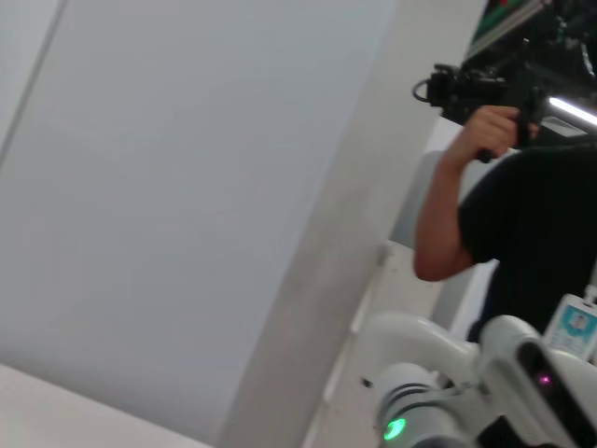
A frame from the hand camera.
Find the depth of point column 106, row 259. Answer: 70.0 cm
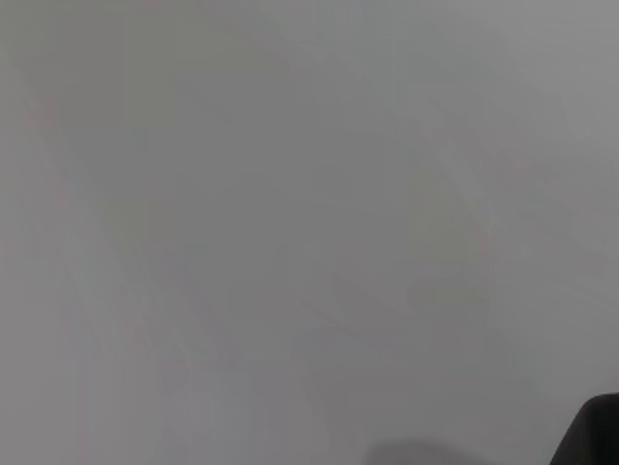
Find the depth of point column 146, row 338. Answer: 29.9 cm
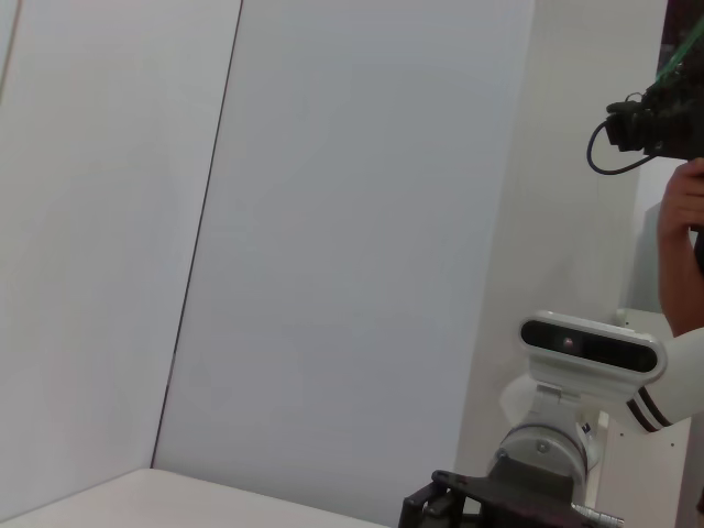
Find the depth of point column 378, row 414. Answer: 83.1 cm
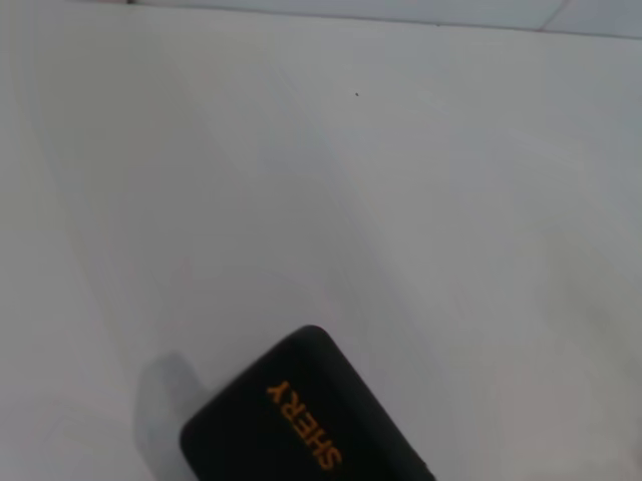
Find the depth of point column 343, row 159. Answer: 38.5 cm
